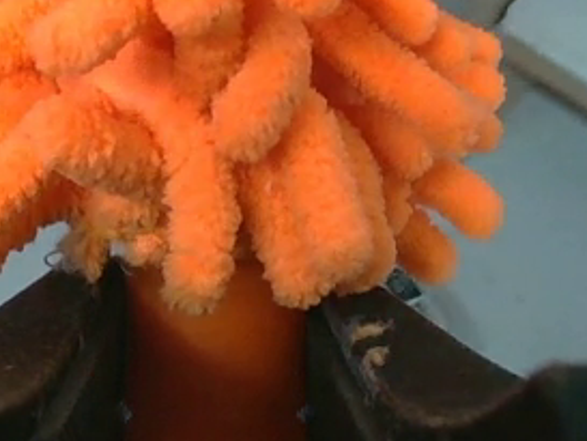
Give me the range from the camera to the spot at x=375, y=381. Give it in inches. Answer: The depth is 3.2 inches.
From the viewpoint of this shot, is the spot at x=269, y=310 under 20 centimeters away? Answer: Yes
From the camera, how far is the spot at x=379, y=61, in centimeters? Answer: It's roughly 9.0 centimeters from the lens.
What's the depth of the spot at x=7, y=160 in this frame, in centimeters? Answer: 8.4 centimeters, roughly.
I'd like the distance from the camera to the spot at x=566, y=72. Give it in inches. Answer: 13.2 inches from the camera.
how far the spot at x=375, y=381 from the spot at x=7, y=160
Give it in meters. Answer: Approximately 0.042 meters.
